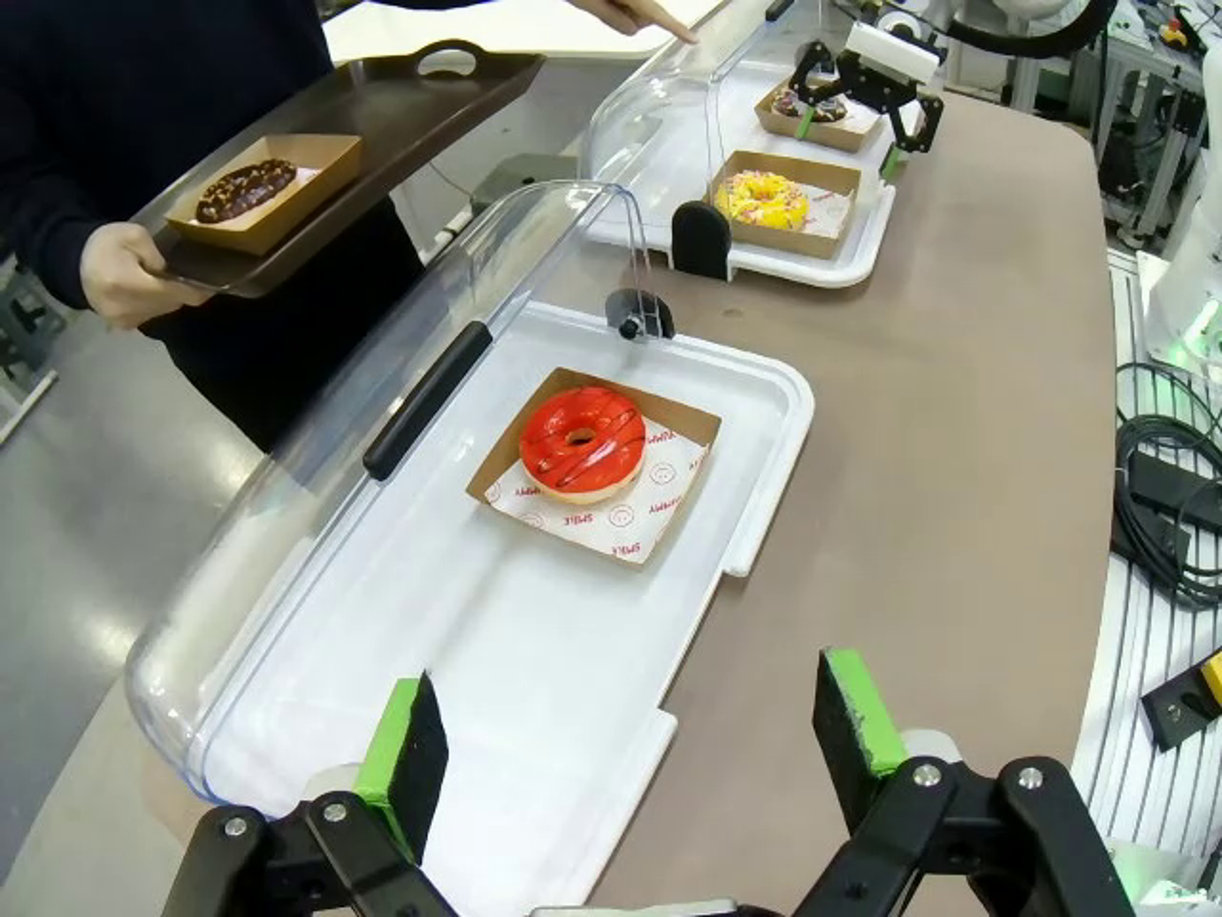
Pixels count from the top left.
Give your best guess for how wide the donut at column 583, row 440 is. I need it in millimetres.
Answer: 88 mm
